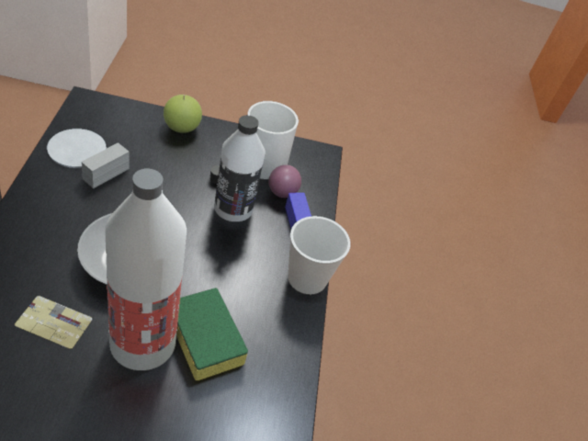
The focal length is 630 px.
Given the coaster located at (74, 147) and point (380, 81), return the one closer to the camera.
coaster located at (74, 147)
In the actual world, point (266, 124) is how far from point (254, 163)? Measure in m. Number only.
0.204
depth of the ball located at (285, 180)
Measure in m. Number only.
1.061
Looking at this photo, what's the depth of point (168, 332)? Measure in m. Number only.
0.796
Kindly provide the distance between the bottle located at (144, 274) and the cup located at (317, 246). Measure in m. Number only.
0.363
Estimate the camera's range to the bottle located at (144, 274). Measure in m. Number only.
0.682
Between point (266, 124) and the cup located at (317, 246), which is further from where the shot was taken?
point (266, 124)
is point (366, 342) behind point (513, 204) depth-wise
no
